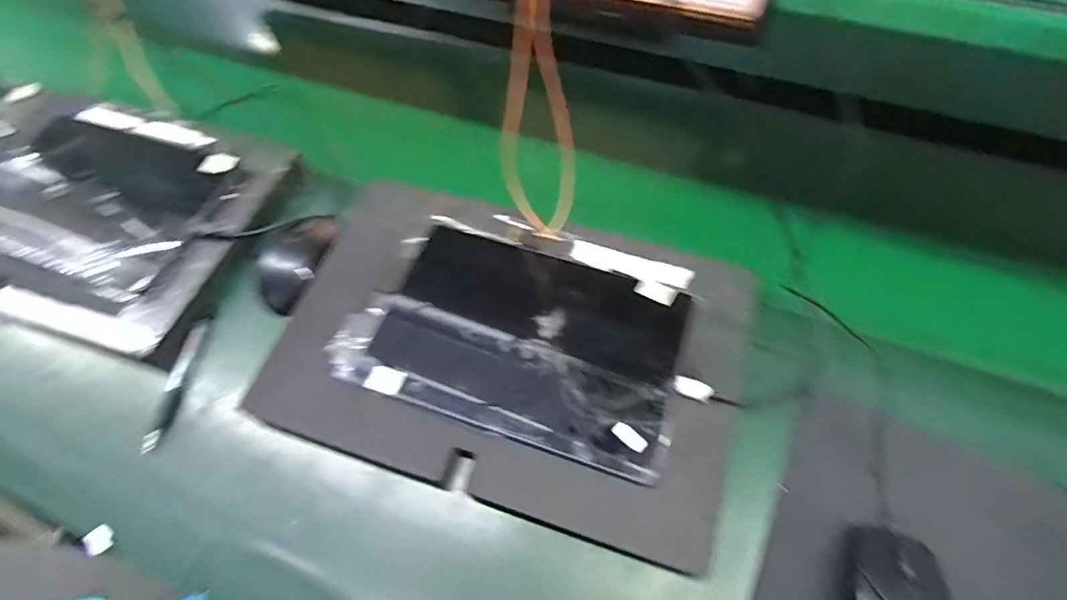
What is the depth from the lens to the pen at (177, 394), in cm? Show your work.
Edge pixels: (204, 317), (148, 452)
True size parallel to the image plane ≈ 13.0 cm
Size in pixels = √((204 - 148)² + (452 - 317)²) = 146 px
Focal length ≈ 520 px
Distance = focal length · true size / size in pixels = 520 · 13.0 / 146 = 46.3 cm
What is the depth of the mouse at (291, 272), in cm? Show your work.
Edge pixels: (332, 215), (271, 310)
True size parallel to the image plane ≈ 11.0 cm
Size in pixels = √((332 - 271)² + (310 - 215)²) = 113 px
Distance = focal length · true size / size in pixels = 520 · 11.0 / 113 = 50.6 cm
